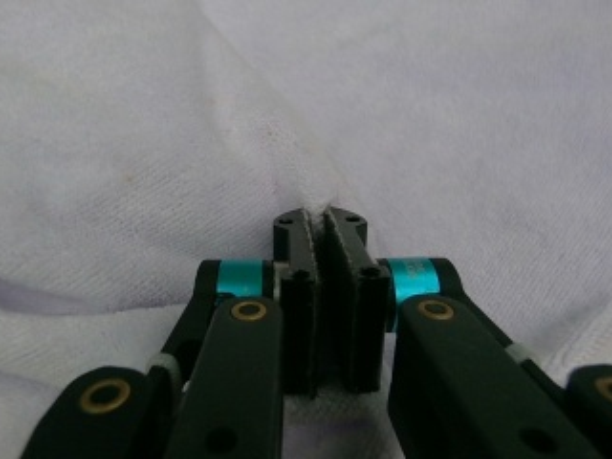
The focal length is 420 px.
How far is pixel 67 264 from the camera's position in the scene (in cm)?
10.6

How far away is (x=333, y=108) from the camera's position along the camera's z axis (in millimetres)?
169

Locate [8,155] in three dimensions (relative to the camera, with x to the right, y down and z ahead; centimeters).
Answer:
(-10.3, -2.6, 13.5)

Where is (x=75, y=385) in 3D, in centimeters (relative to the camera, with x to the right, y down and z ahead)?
(-3.2, 2.2, 5.5)

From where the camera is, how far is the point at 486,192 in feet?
0.507

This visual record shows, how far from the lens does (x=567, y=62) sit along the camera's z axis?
177 millimetres

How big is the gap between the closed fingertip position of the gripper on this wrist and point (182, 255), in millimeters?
34

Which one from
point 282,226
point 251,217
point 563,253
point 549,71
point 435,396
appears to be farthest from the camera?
point 549,71

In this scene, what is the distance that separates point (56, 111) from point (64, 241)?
0.217ft

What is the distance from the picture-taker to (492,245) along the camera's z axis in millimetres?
141

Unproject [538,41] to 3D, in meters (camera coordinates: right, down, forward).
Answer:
(0.096, -0.079, 0.181)

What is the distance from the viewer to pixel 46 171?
0.419 feet

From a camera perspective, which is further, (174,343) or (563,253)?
(563,253)

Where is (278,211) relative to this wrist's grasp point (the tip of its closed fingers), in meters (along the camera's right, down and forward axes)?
(-0.008, -0.014, 0.010)

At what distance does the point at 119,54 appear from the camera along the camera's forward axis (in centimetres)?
16.2

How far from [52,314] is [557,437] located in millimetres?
115

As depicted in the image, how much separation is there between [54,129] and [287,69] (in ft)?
0.311

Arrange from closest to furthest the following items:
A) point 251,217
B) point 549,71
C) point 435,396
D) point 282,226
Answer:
point 435,396 → point 282,226 → point 251,217 → point 549,71

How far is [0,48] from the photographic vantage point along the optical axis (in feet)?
0.528

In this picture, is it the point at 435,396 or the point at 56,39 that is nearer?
the point at 435,396

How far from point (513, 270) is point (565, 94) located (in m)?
0.084

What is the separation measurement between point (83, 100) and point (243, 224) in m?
0.087

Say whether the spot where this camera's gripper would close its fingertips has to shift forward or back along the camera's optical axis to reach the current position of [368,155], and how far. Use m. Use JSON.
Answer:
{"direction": "forward", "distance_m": 0.048}

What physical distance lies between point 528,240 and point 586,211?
2.2cm

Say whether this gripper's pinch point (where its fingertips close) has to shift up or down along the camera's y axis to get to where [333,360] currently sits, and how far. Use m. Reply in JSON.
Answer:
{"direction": "down", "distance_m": 0.020}

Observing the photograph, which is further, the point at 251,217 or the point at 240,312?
the point at 251,217

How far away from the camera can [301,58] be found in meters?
0.181
